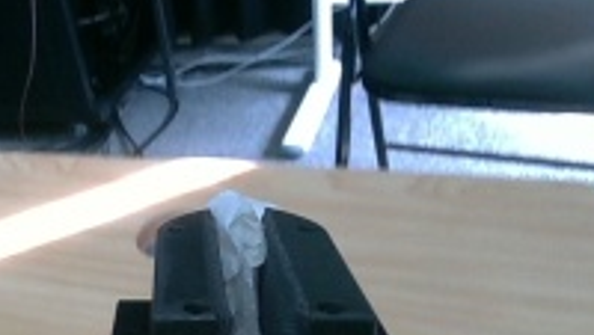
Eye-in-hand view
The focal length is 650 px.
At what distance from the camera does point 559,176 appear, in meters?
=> Approx. 1.36 m
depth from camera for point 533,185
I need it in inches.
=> Approx. 16 in
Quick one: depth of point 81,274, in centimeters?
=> Approx. 36 cm
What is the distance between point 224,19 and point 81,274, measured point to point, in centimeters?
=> Approx. 196 cm
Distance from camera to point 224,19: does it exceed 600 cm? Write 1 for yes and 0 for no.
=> 0
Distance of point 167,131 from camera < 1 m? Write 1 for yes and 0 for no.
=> 0
